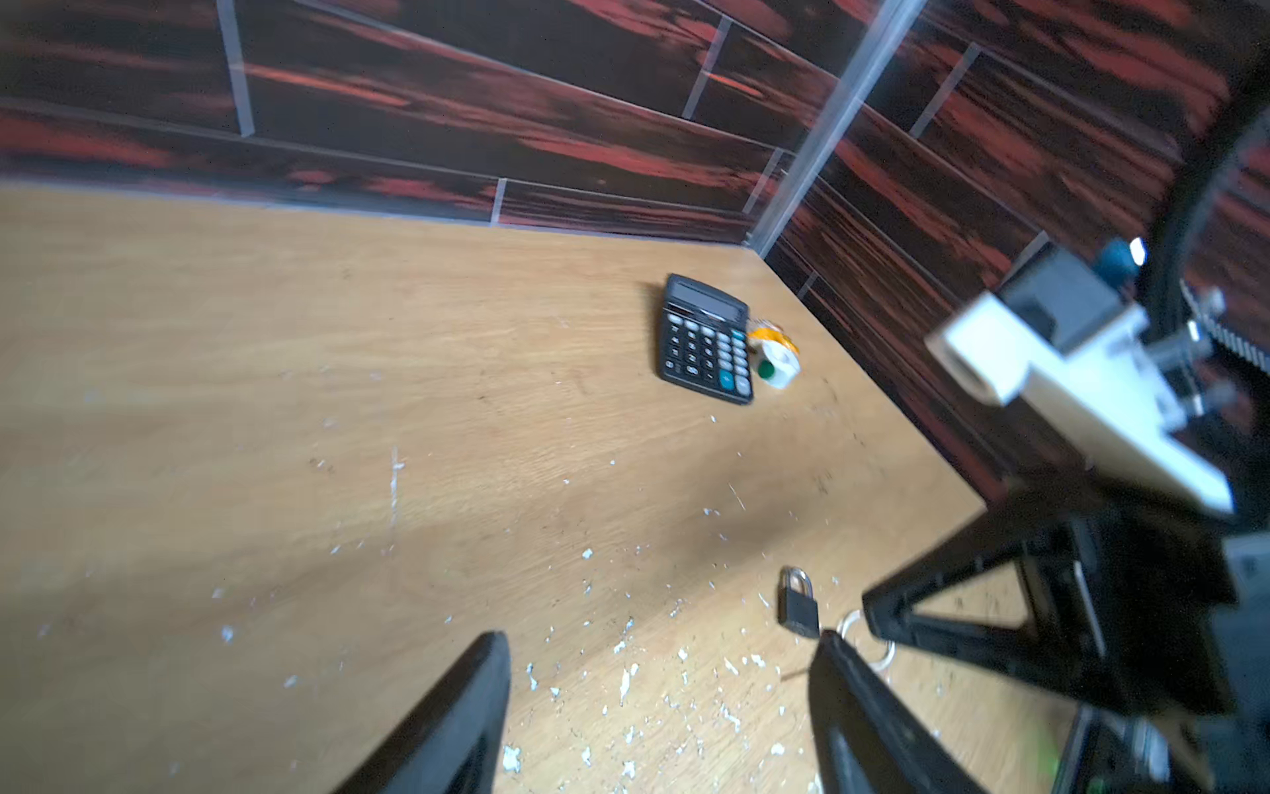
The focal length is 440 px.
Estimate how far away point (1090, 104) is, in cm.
51.4
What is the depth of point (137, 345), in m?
0.283
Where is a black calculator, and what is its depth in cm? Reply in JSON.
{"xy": [703, 356], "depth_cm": 50.5}
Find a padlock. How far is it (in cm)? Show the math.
Location: (796, 605)
Edge pixels: (798, 568), (798, 633)
Apparent size = 633 − 568 = 65 px
Real size ≈ 5.5 cm
Distance from the camera = focal length × real size / apparent size = 440 × 5.5 / 65 = 37.2 cm
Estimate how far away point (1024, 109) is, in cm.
55.8
